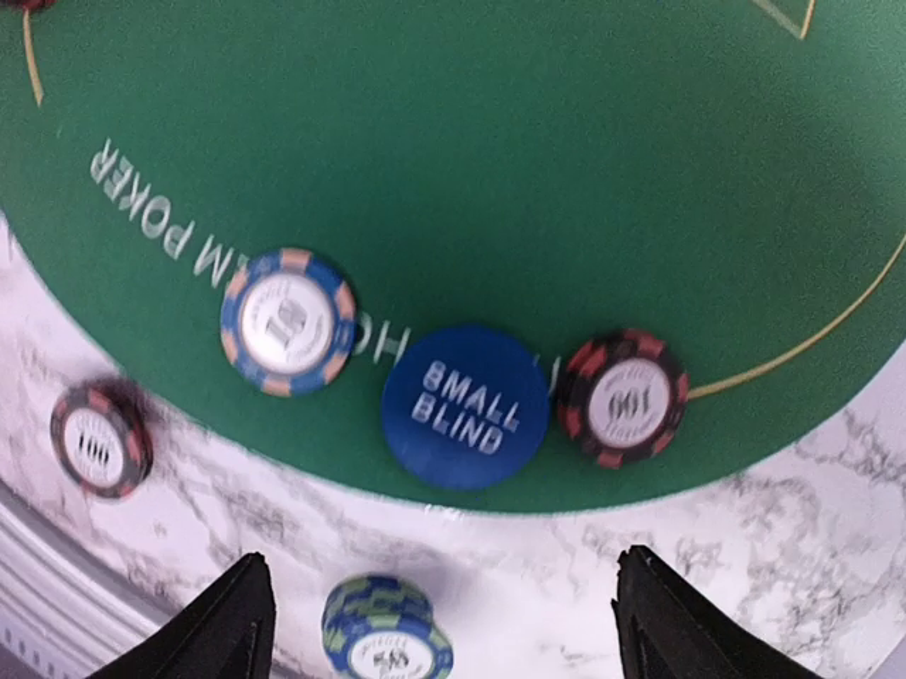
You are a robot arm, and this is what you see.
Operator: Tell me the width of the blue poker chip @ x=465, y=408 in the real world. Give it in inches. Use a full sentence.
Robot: For the blue poker chip @ x=465, y=408, the width is 1.9 inches.
